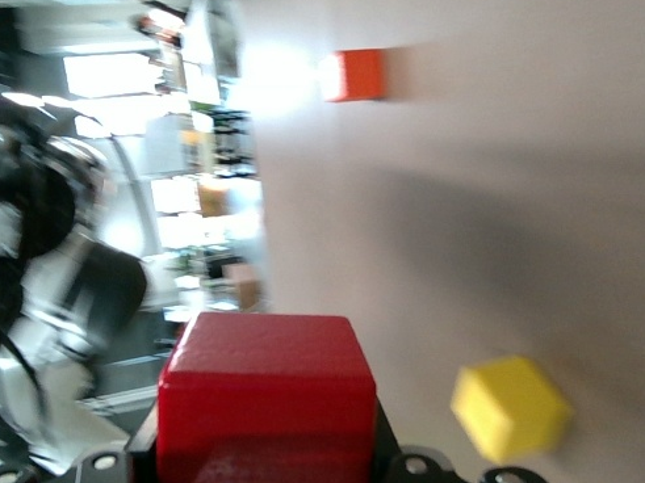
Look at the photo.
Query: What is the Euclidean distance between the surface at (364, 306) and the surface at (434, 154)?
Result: Going straight from the surface at (364, 306) to the surface at (434, 154) covers 29.4 cm.
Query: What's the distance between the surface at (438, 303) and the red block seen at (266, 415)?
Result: From the surface at (438, 303) to the red block seen at (266, 415) it is 39.2 cm.
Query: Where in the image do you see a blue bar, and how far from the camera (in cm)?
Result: I don't see any blue bar in this image.
